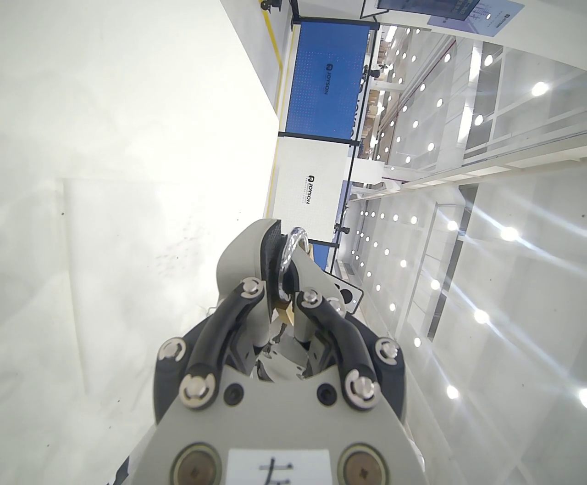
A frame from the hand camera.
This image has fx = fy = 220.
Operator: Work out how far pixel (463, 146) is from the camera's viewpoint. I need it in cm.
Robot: About 403.8 cm
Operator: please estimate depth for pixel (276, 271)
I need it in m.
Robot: About 0.117 m
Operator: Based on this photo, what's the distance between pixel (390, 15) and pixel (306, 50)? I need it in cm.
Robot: About 106.2 cm
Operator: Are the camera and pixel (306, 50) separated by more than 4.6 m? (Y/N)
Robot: N
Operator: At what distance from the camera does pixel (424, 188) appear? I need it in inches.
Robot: About 209.2 in
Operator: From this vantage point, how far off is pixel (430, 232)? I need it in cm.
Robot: About 502.8 cm
